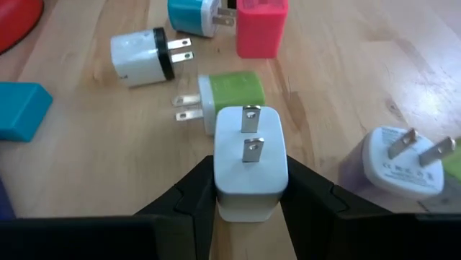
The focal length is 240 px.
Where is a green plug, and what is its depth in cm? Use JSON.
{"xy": [230, 92], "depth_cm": 12.5}
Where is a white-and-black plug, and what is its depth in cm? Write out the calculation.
Position in the image: (142, 56)
Opposite edges: (147, 30), (157, 82)
Size in pixels = sqrt((157 - 147)^2 + (82 - 30)^2) = 53 px
Real size ≈ 3.3 cm
Depth = focal length * real size / size in pixels = 240 * 3.3 / 53 = 14.9 cm
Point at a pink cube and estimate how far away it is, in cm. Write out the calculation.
Position in the image: (263, 29)
Opposite edges: (236, 29), (284, 29)
Size in pixels = 284 - 236 = 48 px
Real size ≈ 3.3 cm
Depth = focal length * real size / size in pixels = 240 * 3.3 / 48 = 16.5 cm
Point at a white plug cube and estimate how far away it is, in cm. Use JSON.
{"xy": [251, 162], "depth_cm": 8.7}
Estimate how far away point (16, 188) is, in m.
0.126
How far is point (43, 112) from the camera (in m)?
0.149
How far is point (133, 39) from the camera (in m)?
0.146
